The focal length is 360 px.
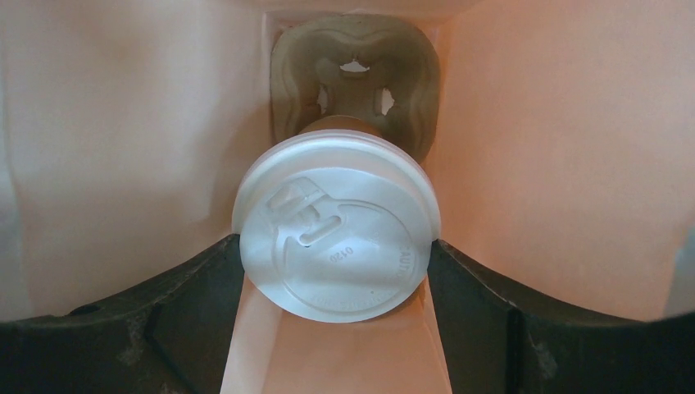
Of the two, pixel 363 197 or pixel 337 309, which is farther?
pixel 337 309

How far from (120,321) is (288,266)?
8.3cm

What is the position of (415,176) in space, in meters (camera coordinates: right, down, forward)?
(0.028, -0.010, 0.135)

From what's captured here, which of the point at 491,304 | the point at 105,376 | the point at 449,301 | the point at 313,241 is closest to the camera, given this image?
the point at 105,376

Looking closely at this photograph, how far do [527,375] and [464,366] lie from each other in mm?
37

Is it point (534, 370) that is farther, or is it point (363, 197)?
point (363, 197)

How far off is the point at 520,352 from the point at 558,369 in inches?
0.46

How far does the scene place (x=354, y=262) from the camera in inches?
5.71

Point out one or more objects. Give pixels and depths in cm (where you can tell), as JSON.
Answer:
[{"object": "dull tan moulded-pulp tray", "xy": [355, 79]}, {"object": "small paper cup", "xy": [336, 234], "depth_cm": 13.9}]

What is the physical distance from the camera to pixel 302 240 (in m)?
0.140

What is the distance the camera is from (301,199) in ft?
0.435

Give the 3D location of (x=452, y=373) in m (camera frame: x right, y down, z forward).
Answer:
(0.036, 0.056, 0.114)

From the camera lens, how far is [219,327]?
11.5 centimetres

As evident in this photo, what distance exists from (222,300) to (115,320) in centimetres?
5.5

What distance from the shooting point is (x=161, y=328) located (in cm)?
7.9

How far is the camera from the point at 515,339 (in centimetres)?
7.4

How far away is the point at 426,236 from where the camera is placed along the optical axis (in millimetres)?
138

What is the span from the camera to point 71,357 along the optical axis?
5.4cm
